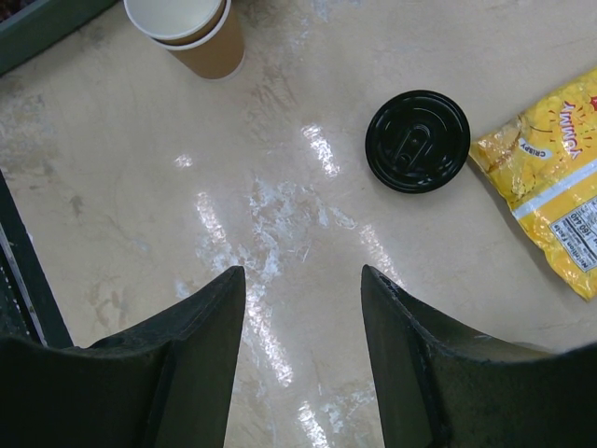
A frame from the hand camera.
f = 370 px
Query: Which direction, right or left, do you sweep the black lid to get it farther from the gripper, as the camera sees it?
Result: Right.
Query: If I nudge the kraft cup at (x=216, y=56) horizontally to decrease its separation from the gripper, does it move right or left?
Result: Right.
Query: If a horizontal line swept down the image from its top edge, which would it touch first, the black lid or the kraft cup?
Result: The kraft cup.
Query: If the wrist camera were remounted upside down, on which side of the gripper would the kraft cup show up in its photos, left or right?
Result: Right.
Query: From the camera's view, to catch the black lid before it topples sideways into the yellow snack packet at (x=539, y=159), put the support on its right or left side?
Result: Right.
